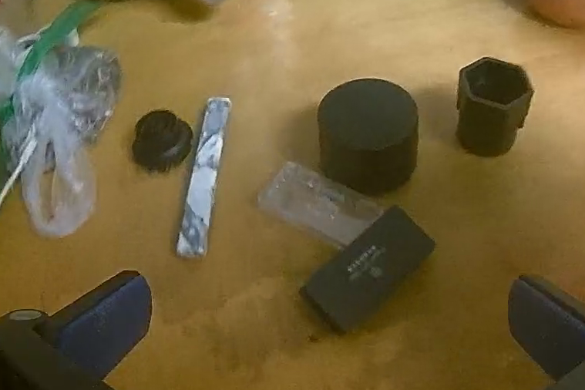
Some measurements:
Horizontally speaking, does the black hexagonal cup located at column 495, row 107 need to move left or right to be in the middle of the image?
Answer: left
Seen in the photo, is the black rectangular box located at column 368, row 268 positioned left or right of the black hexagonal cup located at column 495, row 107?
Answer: left
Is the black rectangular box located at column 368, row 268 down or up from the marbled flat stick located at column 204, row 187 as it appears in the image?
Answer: down
